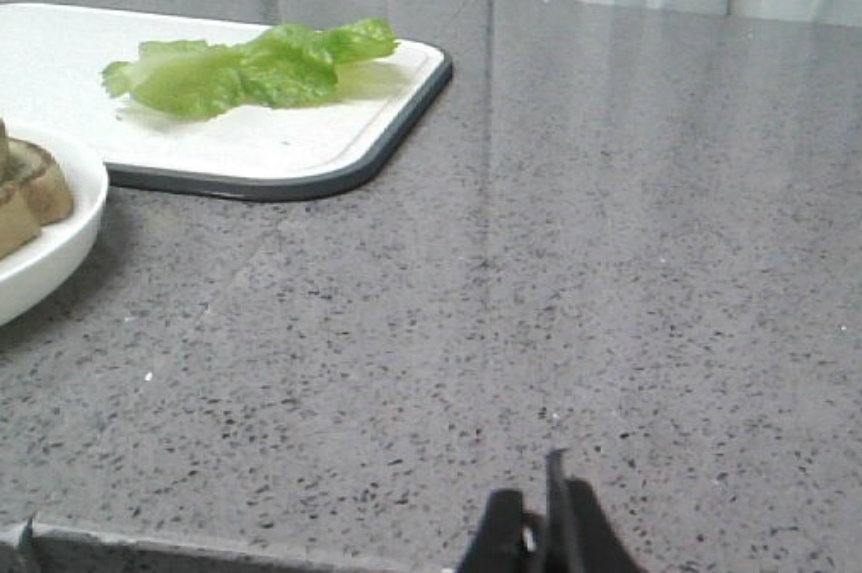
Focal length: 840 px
Which way should the gripper drift, right or left, to steer clear of the lettuce located at (284, 69)?
[A] right
[B] left

A

Turned upside down by a half turn, would the image show the plate located at (26, 277) in its left half?
[A] yes
[B] no

B

Which way should the plate located at (26, 277) slide to reach the farther side edge of the photo, right or left?
[A] left
[B] right

B

